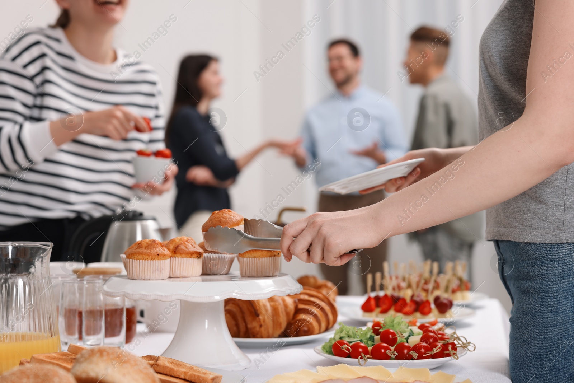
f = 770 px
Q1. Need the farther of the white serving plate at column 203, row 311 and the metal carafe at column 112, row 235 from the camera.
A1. the metal carafe

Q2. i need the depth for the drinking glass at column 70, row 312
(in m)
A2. 1.21 m

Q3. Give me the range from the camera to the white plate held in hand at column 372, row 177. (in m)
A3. 1.18 m

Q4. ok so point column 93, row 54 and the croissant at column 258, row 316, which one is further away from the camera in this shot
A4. point column 93, row 54

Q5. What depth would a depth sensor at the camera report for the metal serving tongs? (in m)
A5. 1.09 m

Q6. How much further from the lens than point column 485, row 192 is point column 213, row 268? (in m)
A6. 0.24 m

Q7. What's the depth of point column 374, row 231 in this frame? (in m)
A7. 0.99 m

